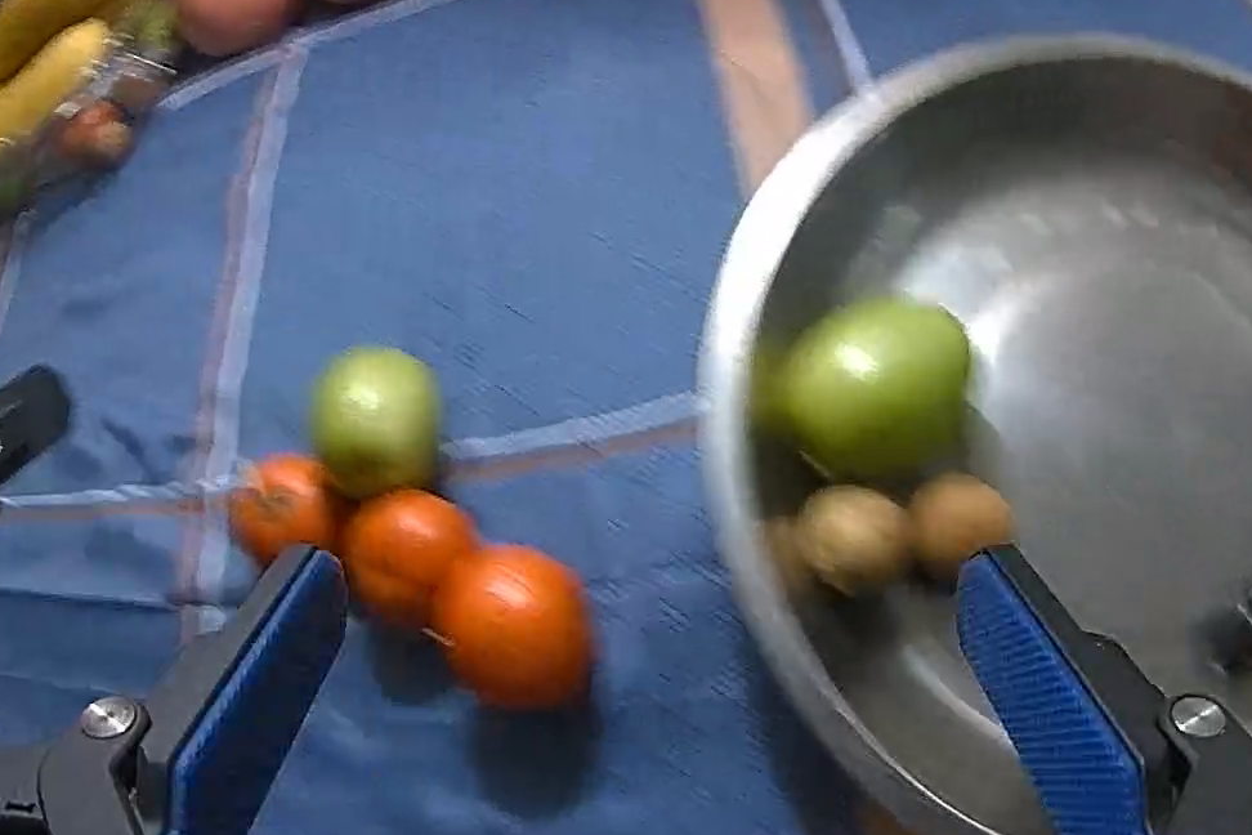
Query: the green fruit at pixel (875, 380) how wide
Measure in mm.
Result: 46 millimetres
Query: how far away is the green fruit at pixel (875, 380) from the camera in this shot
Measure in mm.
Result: 176 millimetres
